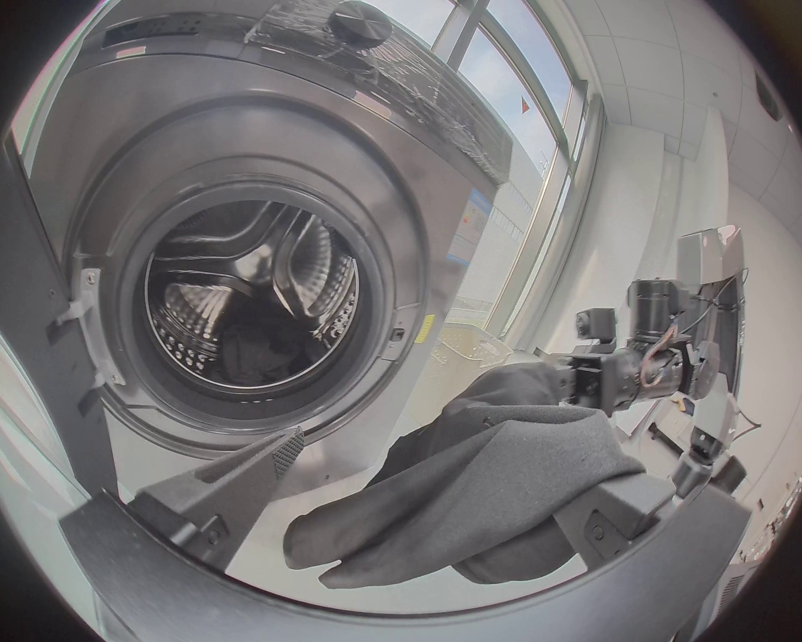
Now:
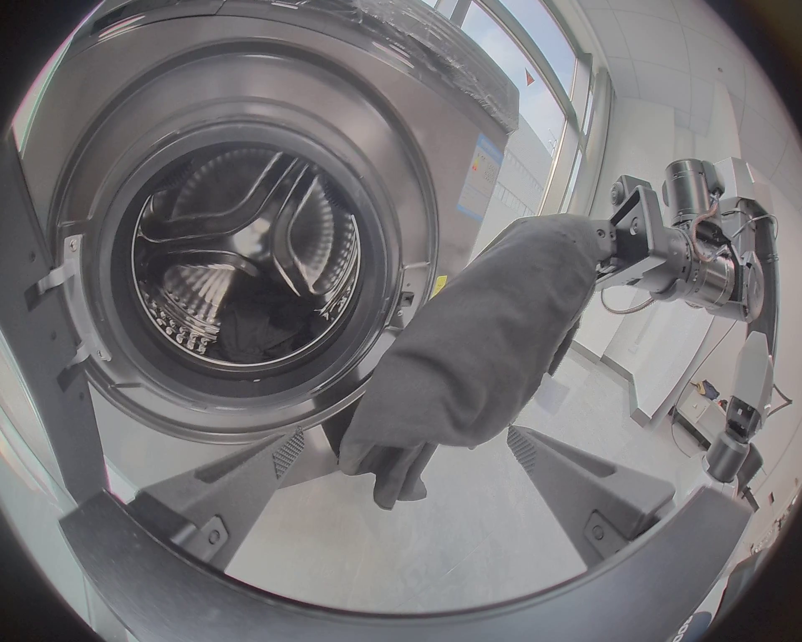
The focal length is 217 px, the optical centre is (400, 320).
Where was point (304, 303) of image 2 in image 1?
[300, 326]
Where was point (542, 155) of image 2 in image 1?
[533, 176]
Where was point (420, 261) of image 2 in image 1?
[411, 302]
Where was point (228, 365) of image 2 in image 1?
[229, 387]
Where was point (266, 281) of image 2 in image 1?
[263, 302]
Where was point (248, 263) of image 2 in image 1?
[247, 285]
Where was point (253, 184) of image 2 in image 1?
[256, 211]
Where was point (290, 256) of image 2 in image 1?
[289, 281]
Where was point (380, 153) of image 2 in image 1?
[381, 208]
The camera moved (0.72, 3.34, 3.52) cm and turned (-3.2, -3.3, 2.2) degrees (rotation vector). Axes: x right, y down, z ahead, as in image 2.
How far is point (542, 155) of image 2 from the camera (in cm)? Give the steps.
In image 1: (533, 176)
Lens distortion: too large to triangulate
Depth by eye ≈ 126.7 cm
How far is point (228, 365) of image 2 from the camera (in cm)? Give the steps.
In image 1: (229, 387)
Lens distortion: too large to triangulate
Depth by eye ≈ 26.9 cm
